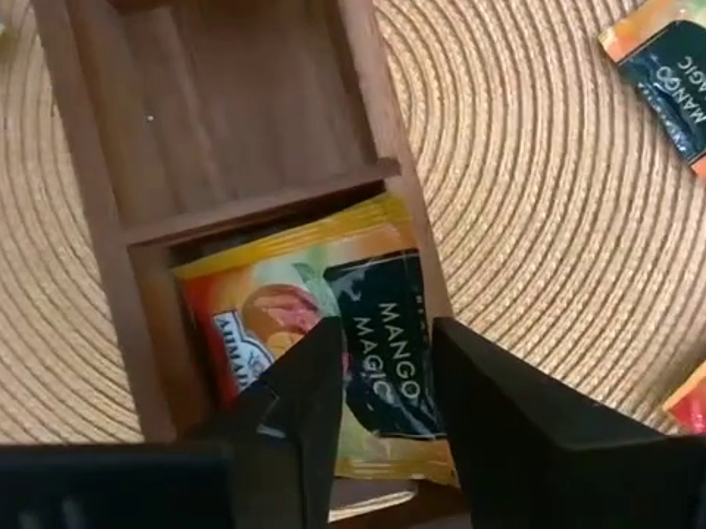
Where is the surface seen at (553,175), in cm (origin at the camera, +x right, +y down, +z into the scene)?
(7.0, -3.1, 16.8)

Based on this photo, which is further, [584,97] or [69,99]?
[584,97]

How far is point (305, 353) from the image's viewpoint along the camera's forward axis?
0.276 feet

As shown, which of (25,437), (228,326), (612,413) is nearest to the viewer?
(612,413)

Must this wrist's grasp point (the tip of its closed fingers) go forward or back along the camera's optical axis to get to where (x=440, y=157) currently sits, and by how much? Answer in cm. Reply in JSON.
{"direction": "forward", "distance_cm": 5.6}

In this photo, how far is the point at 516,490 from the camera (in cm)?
6.7

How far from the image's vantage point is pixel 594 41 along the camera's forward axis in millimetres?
169

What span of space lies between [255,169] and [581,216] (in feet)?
0.375

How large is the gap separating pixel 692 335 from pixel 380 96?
13.9 cm

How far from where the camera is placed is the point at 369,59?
16.4 centimetres

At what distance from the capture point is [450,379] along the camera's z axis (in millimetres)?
92

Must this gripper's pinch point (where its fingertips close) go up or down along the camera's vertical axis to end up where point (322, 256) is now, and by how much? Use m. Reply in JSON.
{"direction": "up", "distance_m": 0.020}

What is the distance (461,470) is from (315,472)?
33 mm

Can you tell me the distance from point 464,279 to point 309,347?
9.1 centimetres

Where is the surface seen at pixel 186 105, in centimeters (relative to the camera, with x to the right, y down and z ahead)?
(-5.7, -5.4, 16.2)

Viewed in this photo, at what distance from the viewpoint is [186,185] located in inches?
6.34

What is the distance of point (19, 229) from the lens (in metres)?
0.160

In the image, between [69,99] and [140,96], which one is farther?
[140,96]

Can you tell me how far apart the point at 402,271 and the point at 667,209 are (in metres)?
0.113

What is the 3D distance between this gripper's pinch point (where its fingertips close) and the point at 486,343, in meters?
0.024

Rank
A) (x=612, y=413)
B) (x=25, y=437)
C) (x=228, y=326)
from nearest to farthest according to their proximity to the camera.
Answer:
(x=612, y=413)
(x=228, y=326)
(x=25, y=437)

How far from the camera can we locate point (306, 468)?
62mm

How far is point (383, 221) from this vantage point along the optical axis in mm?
120

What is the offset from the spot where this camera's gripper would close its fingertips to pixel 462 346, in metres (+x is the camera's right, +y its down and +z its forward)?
(0.010, -0.003, -0.021)

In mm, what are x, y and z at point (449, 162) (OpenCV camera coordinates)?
(33, -35, 166)

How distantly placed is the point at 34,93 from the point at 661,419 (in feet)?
0.803
